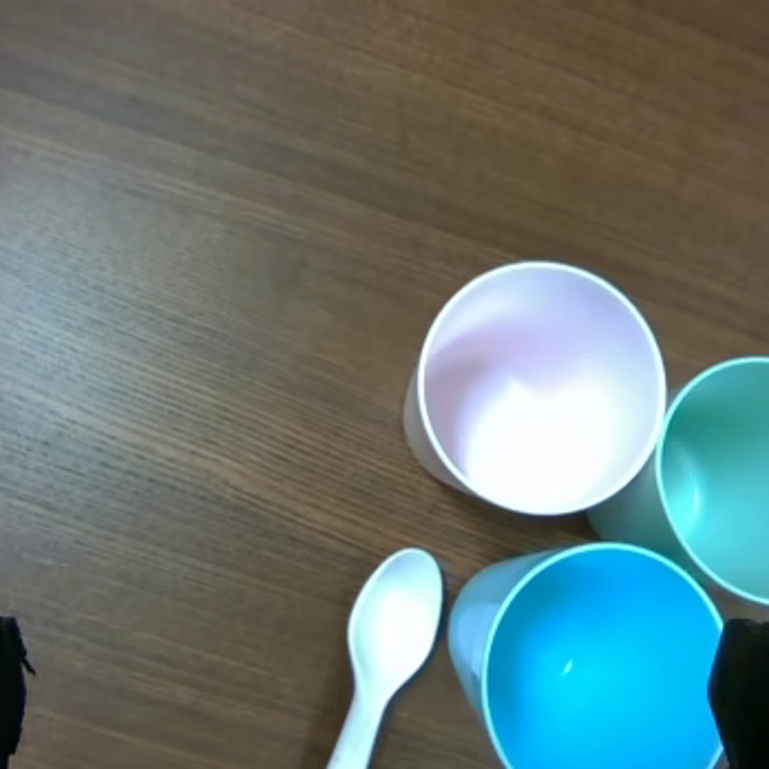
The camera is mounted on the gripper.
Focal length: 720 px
Which way should a virtual pan shift the view, right or left, so that the green cup at (756, 500) drifts toward the centre?
Right
An instruction says 'move ___ from the pink cup at (535, 396) to reach the green cup at (756, 500)' in the camera's view. Which word would make it wrong, left or right?
Left
